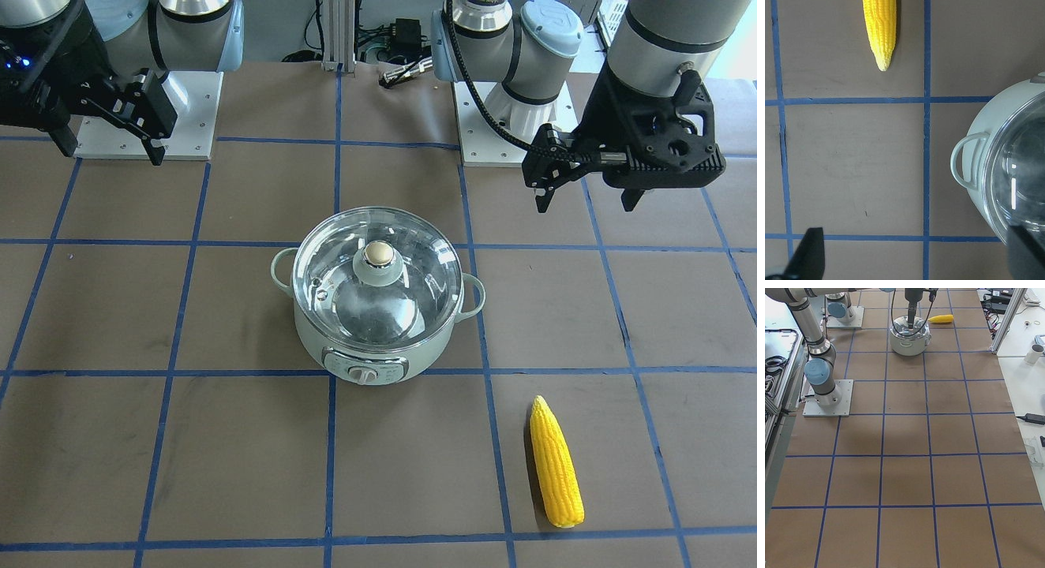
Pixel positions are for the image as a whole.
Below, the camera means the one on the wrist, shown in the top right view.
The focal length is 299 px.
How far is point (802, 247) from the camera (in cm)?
12.5
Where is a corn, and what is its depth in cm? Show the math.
Position in the image: (879, 15)
Opposite edges: (864, 20), (896, 19)
Size in pixels = √((896 − 864)² + (20 − 19)²) = 32 px
Physical size ≈ 4.7 cm
Depth = focal length × physical size / size in pixels = 299 × 4.7 / 32 = 43.9 cm
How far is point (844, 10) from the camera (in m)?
0.468
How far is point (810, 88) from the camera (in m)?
0.487
